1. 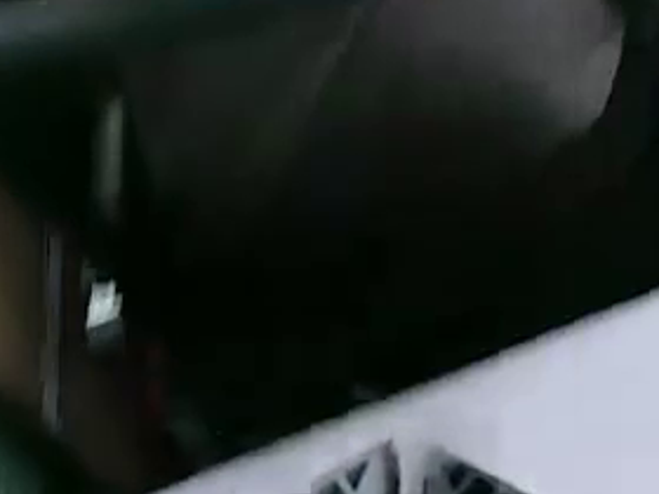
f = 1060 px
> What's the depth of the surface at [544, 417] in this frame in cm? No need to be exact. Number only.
43
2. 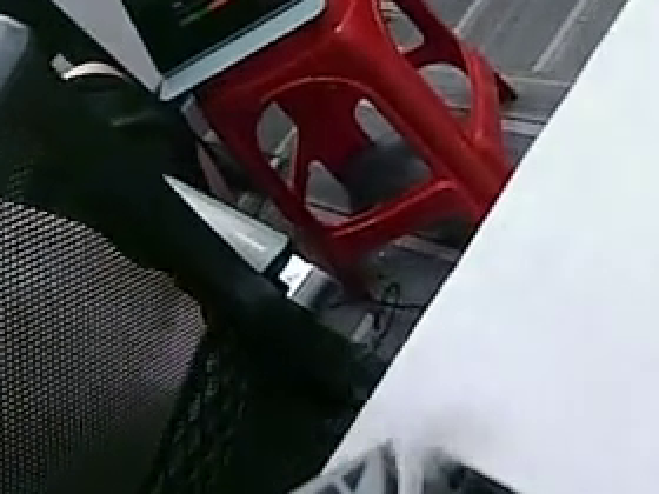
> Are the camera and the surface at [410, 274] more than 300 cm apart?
No.
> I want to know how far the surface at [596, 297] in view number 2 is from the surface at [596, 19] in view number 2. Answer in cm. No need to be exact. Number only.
139
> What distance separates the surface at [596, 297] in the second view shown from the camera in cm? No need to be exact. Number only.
40
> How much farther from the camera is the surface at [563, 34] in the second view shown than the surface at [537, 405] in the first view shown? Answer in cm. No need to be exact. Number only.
129
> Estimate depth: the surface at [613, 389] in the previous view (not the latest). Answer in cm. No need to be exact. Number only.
43
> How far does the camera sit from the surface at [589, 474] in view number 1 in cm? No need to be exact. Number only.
41
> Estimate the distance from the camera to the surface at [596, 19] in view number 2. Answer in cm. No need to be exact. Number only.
169
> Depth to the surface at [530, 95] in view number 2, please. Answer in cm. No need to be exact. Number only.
171
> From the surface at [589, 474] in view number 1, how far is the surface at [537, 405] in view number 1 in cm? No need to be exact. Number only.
4
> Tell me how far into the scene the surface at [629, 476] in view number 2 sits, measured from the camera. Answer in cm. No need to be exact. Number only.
35
